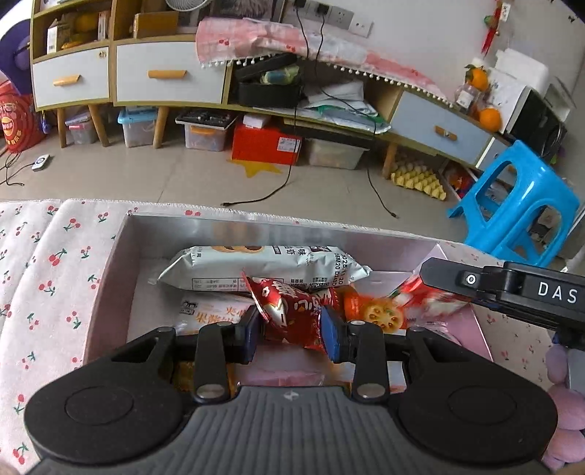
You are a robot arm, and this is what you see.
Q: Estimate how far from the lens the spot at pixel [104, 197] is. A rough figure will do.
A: 64 cm
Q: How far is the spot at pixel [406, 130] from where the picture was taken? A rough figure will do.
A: 83 cm
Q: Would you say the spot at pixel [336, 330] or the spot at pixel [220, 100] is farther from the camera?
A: the spot at pixel [220, 100]
